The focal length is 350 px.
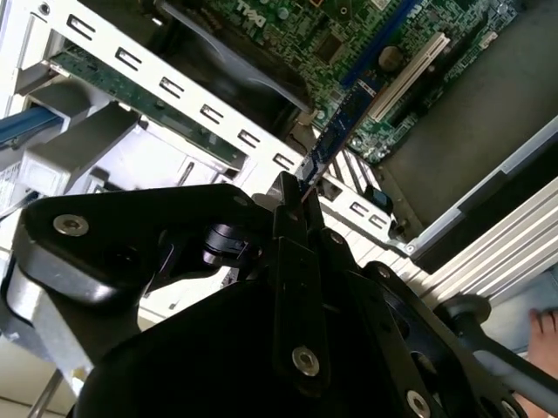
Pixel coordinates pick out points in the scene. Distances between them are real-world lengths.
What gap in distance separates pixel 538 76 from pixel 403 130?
0.117 metres

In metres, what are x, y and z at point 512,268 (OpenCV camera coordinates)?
(0.307, 0.079, 0.448)

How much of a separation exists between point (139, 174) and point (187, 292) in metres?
0.185

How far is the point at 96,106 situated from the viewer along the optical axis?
332mm

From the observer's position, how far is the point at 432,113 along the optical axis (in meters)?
0.322

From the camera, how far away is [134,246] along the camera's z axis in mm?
74

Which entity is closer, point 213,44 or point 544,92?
point 213,44

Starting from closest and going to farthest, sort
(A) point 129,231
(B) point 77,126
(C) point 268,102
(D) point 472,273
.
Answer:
1. (A) point 129,231
2. (C) point 268,102
3. (B) point 77,126
4. (D) point 472,273

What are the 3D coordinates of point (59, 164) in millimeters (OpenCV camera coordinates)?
(-141, -29, 220)

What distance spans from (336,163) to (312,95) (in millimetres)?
82

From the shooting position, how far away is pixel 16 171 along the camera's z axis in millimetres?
288

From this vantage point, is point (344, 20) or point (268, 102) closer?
point (268, 102)

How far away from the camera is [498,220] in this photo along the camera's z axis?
0.675 ft

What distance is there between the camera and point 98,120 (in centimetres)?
29.5

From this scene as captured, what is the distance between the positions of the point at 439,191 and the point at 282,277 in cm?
22.3

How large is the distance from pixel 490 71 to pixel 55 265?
33.1 cm

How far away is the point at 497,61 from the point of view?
281 millimetres

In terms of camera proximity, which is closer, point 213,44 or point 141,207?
point 141,207

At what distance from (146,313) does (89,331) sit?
0.478 metres

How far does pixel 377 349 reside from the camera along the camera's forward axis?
0.072 meters

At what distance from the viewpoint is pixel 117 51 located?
15.6 cm

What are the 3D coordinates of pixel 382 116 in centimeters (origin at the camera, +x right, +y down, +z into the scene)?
(9.9, -8.7, 32.6)

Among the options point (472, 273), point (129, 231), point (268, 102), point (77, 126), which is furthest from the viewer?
point (472, 273)
